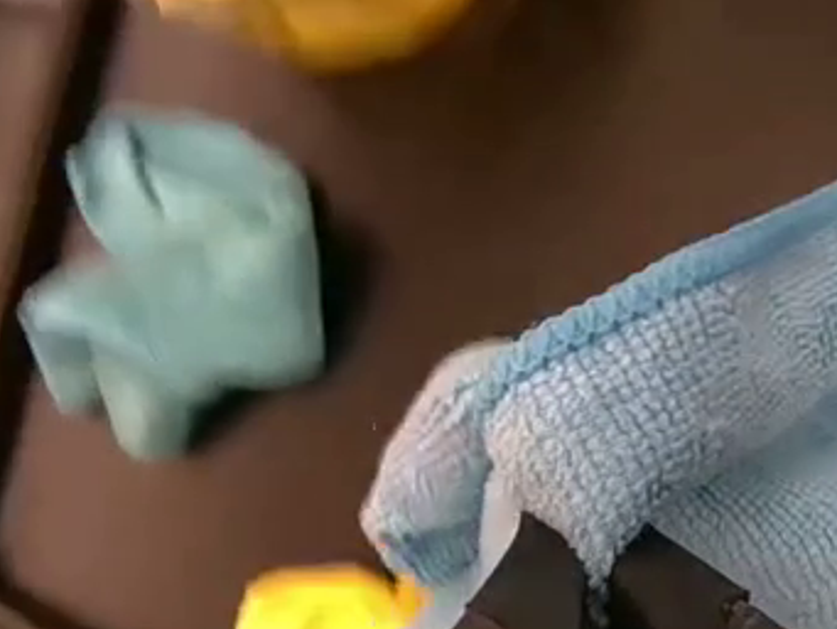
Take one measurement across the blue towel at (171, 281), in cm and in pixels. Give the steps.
Actual span ~ 16.2 cm
Edges: (171, 116), (171, 455)
Span in pixels = 455 - 116 = 339 px
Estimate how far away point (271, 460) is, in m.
0.355
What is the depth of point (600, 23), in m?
0.302
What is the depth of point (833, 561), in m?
0.120
